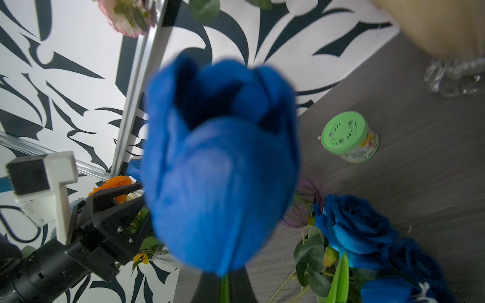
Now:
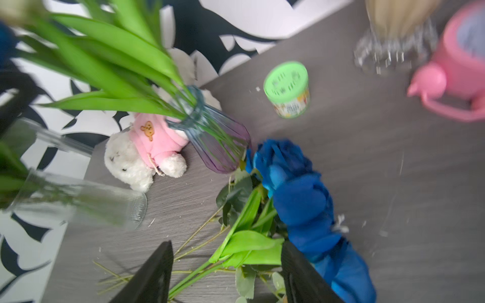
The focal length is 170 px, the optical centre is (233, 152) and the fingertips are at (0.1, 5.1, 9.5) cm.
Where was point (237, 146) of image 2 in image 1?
[305, 199]
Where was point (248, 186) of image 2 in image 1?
[319, 244]
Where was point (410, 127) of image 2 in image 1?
out of view
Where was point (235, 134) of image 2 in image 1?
[300, 191]
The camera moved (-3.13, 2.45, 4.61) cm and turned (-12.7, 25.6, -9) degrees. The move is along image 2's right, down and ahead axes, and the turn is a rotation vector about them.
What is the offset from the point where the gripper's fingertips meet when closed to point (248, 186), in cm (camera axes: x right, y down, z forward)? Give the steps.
Match in image 1: (319, 244)
Lens distortion: small
Corrected for the turn = (319, 244) rotated by (12.7, -25.6, 9) degrees = (224, 198)
Parallax in x = 224 − 248 = -24 px
Pixels from centre = 224 − 233 = -9 px
Depth = (focal length × move right − pixels from centre × move ahead) / parallax = (170 × (-3.13) − (-9) × 4.61) / (-24) = (-532.1 − (-41.49)) / (-24) = -490.61 / (-24) = 20.4 cm
Right of the camera ≈ 1.8 cm
Down from the camera ≈ 3.8 cm
From the fingertips = (right, down, depth) − fingertips = (1.8, 3.8, 20.4) − (0.1, 5.1, 9.5) = (1.7, -1.3, 10.9) cm
Is that point where the fingertips would close? no
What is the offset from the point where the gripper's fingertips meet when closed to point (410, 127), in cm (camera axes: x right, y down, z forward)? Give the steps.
Match in image 1: out of view, so can't triangulate
Depth by eye ≈ 20.9 cm
Right of the camera ≈ 21.9 cm
Down from the camera ≈ -2.9 cm
From the fingertips = (right, down, depth) − fingertips = (21.9, -2.9, 20.9) − (0.1, 5.1, 9.5) = (21.8, -8.0, 11.4) cm
Is that point where the fingertips would close? no
